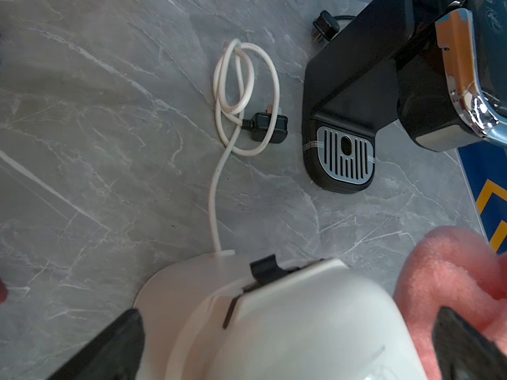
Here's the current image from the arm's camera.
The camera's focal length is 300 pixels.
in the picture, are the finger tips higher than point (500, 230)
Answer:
no
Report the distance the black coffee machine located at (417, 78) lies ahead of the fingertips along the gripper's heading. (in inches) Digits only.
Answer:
8.9
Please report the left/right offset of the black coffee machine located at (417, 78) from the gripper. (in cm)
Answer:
right by 12.3
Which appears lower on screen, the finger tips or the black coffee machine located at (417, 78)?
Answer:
the finger tips
